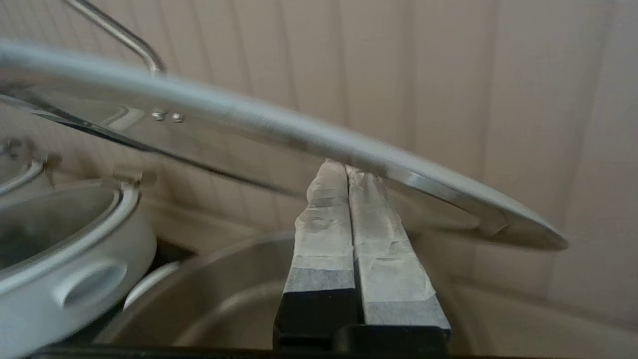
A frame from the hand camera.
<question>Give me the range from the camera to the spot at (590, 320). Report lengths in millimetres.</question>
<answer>Approx. 326 millimetres.</answer>
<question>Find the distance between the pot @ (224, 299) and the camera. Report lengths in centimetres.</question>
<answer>Approx. 37.9 centimetres.</answer>
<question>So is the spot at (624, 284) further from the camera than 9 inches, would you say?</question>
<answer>Yep.</answer>
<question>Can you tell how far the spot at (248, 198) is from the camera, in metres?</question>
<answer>Approx. 0.545 metres.</answer>
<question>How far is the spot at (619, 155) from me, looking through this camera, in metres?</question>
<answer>Approx. 0.258 metres.</answer>
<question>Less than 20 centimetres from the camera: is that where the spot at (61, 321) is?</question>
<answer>Nope.</answer>
